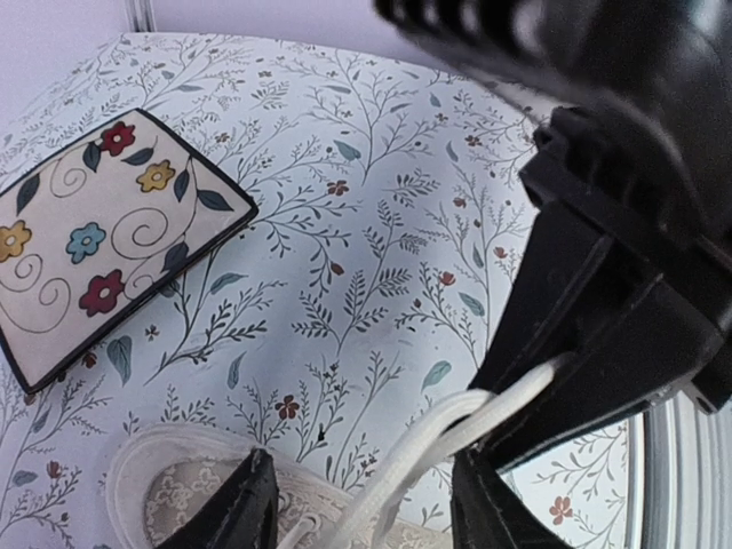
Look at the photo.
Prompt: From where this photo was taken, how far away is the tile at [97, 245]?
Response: 9.7 inches

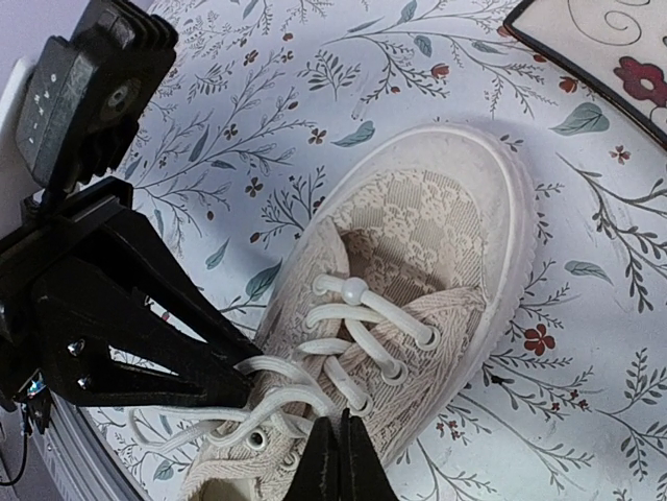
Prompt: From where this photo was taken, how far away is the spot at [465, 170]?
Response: 4.7 inches

